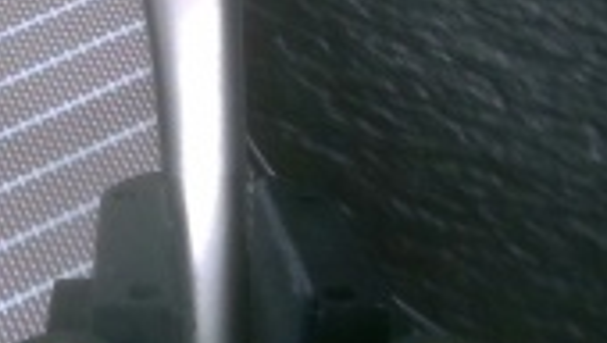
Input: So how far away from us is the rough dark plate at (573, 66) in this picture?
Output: Roughly 196mm.
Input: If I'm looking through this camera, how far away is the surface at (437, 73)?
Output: Roughly 186mm.
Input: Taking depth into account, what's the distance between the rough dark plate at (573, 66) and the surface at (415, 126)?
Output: Roughly 43mm.
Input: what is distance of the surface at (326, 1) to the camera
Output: Roughly 185mm.
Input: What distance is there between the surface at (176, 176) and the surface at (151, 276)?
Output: Roughly 19mm.
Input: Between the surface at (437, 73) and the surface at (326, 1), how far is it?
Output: Roughly 30mm.
